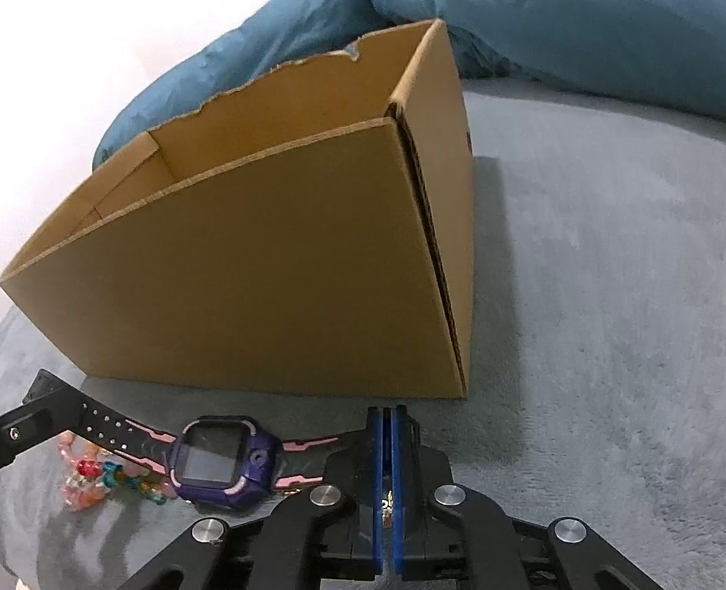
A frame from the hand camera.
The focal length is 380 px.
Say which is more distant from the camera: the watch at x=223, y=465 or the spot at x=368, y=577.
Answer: the watch at x=223, y=465
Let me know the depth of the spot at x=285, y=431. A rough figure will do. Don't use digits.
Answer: one hundred fifty-six millimetres
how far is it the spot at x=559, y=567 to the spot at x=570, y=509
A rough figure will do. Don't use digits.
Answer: fifty-nine millimetres
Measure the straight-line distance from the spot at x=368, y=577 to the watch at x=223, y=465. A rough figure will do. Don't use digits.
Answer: ninety-seven millimetres
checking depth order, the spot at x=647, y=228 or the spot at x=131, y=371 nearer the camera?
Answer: the spot at x=647, y=228
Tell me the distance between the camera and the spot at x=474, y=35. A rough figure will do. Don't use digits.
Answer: three hundred sixty-four millimetres
